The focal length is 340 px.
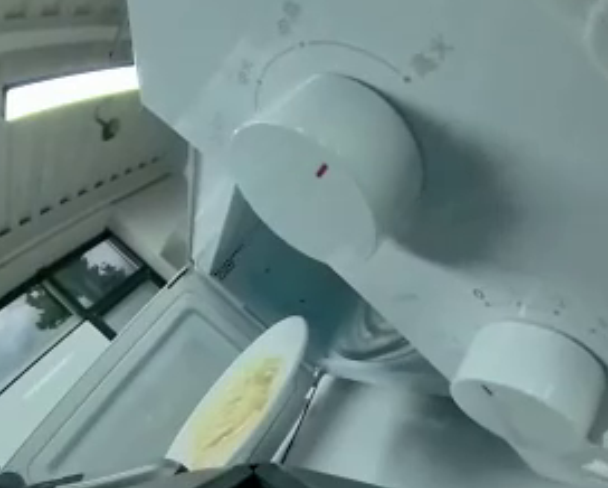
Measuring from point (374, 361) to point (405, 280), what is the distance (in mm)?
215

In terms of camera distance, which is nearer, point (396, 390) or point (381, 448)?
point (381, 448)

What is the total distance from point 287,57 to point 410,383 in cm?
26.1

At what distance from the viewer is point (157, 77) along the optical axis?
94 millimetres

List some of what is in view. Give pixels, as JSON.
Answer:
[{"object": "plate", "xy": [235, 399]}]

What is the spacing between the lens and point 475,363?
0.078 metres

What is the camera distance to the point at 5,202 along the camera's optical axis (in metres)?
2.103

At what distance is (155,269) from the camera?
339.2cm

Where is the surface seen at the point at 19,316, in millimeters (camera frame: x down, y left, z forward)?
(566, 2477, 2267)

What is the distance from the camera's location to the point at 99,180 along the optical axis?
3.192 meters

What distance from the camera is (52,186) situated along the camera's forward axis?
100.60 inches

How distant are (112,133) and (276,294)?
246.2cm

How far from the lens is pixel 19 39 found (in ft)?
4.153

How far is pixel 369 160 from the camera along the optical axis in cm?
5.6

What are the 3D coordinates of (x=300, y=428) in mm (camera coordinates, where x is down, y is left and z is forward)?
(233, -1, 389)

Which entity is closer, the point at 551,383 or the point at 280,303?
the point at 551,383

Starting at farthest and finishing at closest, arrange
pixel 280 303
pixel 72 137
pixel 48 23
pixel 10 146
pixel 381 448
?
1. pixel 72 137
2. pixel 10 146
3. pixel 48 23
4. pixel 280 303
5. pixel 381 448

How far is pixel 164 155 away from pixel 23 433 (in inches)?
137.66
